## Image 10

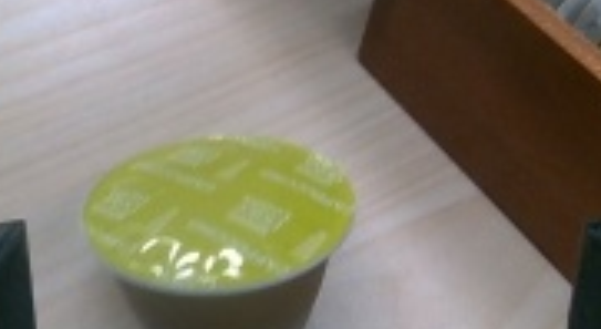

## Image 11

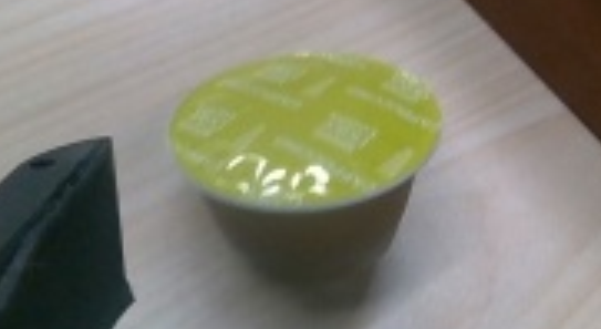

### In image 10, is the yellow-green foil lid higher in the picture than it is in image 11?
no

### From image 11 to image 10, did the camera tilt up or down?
up

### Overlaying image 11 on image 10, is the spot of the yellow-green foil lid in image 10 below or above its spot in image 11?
below

